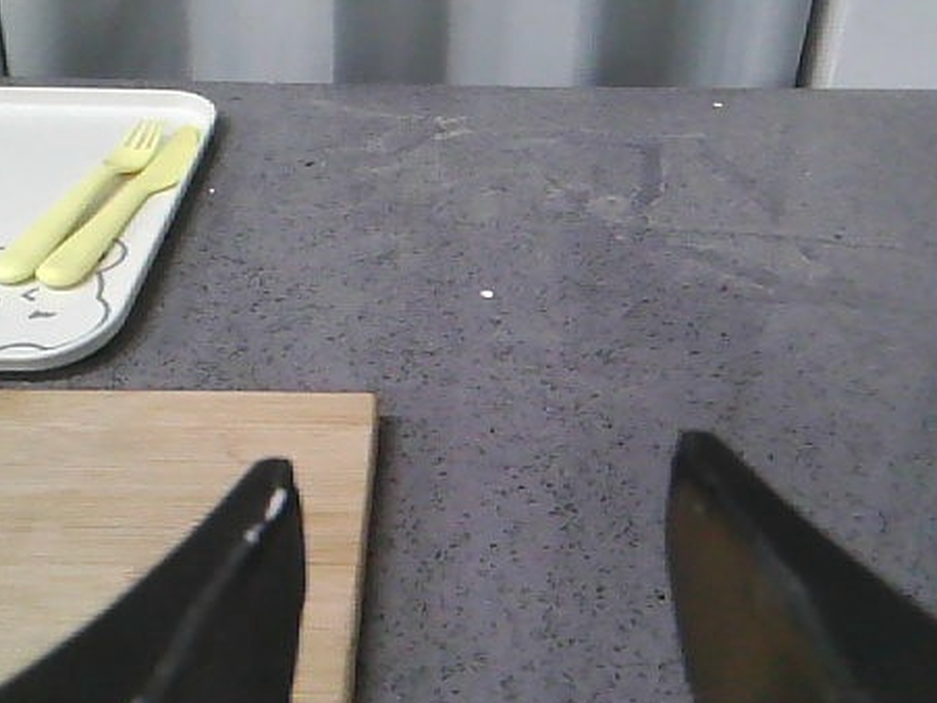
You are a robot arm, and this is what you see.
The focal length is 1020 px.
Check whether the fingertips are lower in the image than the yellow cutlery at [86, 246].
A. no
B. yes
B.
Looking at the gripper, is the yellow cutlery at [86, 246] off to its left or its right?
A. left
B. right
A.
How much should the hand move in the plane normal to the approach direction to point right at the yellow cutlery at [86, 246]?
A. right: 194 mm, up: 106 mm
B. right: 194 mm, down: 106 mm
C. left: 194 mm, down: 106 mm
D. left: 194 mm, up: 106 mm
C.
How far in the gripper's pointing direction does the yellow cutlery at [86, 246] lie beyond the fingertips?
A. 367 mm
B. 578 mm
A.
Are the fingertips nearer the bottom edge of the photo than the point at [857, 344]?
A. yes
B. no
A.
